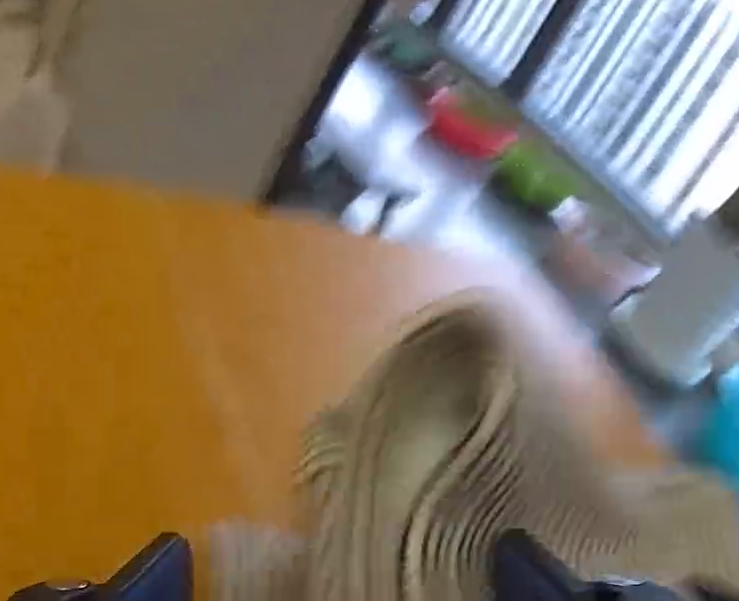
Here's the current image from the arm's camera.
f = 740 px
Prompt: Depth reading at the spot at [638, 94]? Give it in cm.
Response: Depth: 238 centimetres.

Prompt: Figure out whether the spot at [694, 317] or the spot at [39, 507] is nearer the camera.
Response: The spot at [39, 507] is closer to the camera.

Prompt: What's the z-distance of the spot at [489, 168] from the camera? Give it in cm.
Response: 242 centimetres, roughly.

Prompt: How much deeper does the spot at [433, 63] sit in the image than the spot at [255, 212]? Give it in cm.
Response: The spot at [433, 63] sits 260 centimetres further back.

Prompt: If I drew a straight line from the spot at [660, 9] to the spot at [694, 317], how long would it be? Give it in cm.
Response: The distance is about 121 centimetres.

